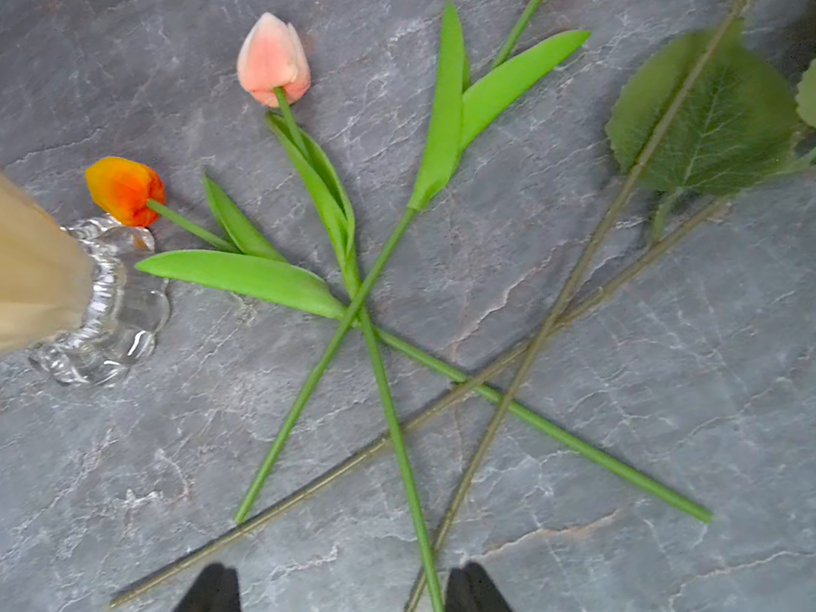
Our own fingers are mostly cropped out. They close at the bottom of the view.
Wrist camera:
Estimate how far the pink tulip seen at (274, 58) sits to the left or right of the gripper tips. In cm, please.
I'd say 3.4 cm left.
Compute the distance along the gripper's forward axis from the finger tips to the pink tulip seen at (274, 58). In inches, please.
I'd say 8.9 in.
